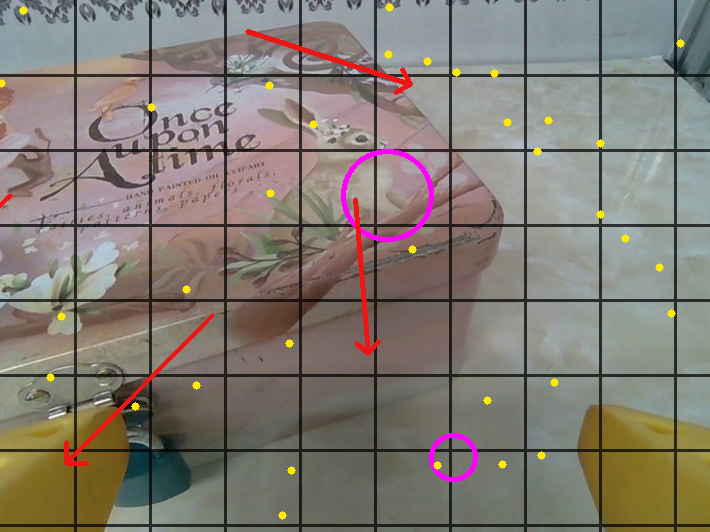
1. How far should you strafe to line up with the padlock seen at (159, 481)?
Roughly 63 millimeters to the left for the padlock seen at (159, 481).
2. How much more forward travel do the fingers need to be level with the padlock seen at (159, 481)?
Around 34 millimeters forward.
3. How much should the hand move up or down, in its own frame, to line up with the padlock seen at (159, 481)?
Around 58 millimeters down, I think.
